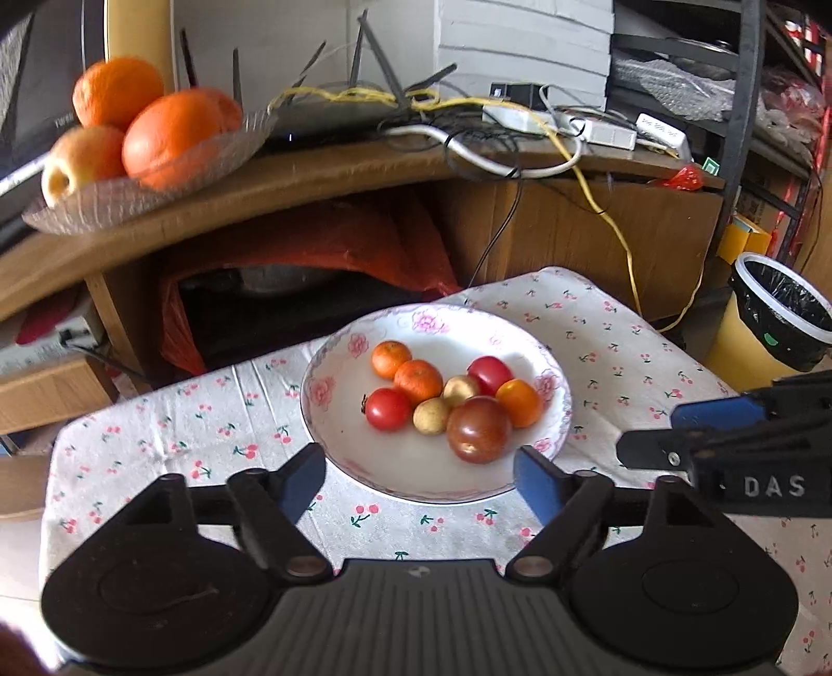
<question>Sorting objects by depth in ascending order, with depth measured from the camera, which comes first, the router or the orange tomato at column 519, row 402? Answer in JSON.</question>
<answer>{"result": "the orange tomato"}</answer>
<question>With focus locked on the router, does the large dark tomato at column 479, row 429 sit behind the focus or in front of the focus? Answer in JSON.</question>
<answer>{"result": "in front of the focus"}</answer>
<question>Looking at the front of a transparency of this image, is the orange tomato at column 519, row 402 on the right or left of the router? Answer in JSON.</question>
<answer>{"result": "right"}</answer>
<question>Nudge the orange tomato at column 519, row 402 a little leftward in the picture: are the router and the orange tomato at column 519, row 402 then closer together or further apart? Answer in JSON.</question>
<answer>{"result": "closer together"}</answer>
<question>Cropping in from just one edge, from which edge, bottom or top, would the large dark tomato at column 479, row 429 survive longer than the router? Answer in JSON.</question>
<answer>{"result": "top"}</answer>
